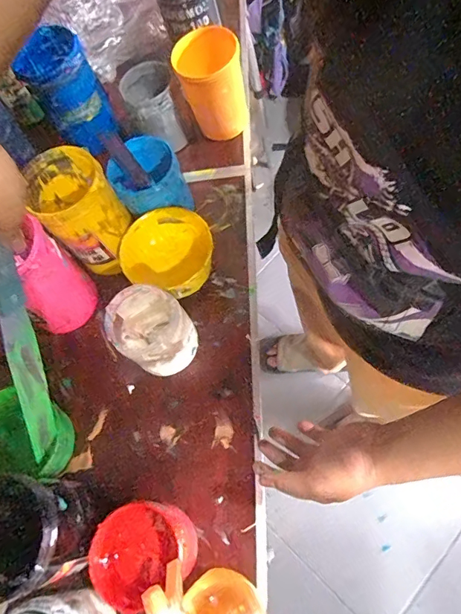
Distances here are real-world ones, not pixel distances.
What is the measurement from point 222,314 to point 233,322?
0.059 feet

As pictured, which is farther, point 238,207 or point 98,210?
point 238,207

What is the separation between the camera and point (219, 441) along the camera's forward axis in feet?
1.630

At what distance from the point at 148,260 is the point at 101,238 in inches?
2.63

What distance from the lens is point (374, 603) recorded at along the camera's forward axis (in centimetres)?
97.4

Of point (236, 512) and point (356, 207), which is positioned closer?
point (356, 207)

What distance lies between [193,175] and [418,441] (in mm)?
466

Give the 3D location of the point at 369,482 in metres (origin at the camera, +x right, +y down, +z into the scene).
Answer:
(0.109, 0.137, 0.340)

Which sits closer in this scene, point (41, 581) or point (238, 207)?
point (41, 581)

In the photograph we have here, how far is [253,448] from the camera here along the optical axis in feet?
1.589

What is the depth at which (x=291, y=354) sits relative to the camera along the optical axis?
1.147 meters

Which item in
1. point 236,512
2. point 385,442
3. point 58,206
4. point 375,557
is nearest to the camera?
point 385,442

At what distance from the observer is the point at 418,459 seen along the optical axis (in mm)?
329

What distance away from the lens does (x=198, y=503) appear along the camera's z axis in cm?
47.7

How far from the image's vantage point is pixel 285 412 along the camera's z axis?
1.183 m

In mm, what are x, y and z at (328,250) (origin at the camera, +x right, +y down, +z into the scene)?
(79, -46, 350)

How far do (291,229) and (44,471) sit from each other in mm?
354

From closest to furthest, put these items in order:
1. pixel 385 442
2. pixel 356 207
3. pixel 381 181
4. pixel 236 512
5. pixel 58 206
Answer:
1. pixel 381 181
2. pixel 356 207
3. pixel 385 442
4. pixel 236 512
5. pixel 58 206

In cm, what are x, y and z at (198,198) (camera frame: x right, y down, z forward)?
(-4.5, -15.4, 62.2)

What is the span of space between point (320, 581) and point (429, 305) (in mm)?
912

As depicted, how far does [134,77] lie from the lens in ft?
1.994

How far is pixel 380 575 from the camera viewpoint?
0.995 meters

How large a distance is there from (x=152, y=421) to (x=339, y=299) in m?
0.275
